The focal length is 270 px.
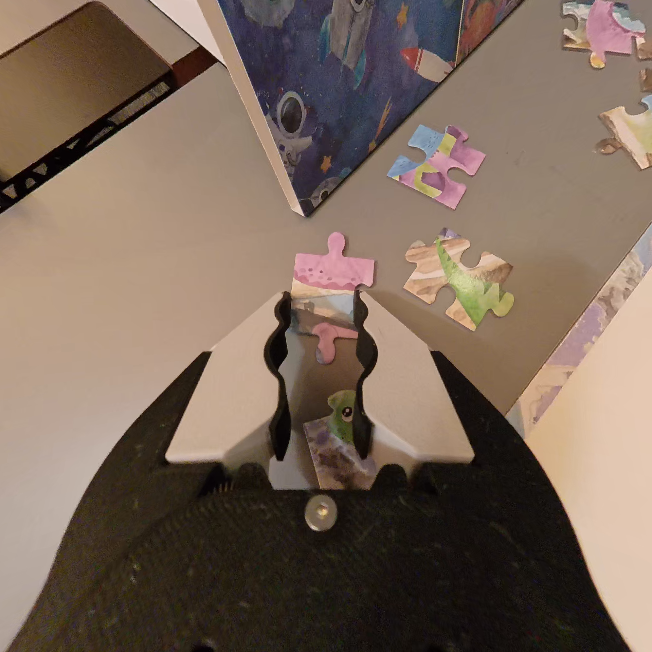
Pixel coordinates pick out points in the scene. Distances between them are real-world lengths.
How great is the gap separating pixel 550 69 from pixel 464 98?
6.5cm

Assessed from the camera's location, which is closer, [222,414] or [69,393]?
[222,414]

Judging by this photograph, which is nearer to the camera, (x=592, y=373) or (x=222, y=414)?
(x=222, y=414)

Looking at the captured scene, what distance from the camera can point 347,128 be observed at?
148 millimetres

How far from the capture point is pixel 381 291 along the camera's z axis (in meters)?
0.156

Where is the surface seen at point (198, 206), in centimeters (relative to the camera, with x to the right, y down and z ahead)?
(-7.9, -7.4, 17.0)

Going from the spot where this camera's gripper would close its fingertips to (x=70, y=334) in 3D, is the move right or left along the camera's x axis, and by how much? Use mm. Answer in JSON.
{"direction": "left", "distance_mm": 143}

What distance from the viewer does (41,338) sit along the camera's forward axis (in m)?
0.153

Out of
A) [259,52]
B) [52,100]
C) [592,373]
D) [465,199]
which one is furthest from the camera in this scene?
[52,100]

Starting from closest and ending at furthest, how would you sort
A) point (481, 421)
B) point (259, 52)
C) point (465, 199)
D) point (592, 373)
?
point (481, 421), point (259, 52), point (592, 373), point (465, 199)

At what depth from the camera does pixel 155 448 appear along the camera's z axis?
0.212 ft

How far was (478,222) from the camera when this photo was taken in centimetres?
16.4

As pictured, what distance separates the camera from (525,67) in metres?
0.187

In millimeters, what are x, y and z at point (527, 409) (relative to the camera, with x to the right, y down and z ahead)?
(103, 43, 140)

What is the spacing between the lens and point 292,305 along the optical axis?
0.509 feet

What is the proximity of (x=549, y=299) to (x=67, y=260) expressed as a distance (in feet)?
0.920

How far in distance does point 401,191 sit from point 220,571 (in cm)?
18.6

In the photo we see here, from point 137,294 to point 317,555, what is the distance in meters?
0.166

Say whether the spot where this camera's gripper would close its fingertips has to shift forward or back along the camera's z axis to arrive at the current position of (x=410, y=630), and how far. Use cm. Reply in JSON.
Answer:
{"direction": "back", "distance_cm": 11.5}

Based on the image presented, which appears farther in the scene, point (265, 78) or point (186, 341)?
point (186, 341)

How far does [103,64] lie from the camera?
0.195 metres

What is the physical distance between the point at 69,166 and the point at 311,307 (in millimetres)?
191

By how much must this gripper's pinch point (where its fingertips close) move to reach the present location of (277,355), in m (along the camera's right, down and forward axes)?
(-0.018, 0.026, -0.051)

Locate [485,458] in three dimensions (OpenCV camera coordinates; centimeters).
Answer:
(3.7, 3.1, 6.3)

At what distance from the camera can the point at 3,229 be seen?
0.550 ft

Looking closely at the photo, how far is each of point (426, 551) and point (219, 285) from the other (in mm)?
151

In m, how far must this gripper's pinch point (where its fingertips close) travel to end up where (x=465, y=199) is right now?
0.107
